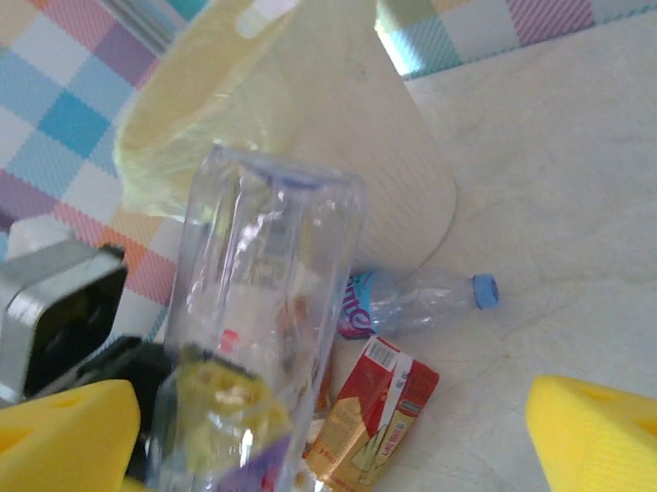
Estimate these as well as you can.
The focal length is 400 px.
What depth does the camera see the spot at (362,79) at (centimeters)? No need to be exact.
32cm
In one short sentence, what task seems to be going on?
Litter seems to be being picked up and sorted.
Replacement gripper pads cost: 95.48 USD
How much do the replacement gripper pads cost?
95.48 USD
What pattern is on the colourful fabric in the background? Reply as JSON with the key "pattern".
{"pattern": "checked"}
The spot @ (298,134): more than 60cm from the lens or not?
No
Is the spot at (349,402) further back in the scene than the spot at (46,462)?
Yes
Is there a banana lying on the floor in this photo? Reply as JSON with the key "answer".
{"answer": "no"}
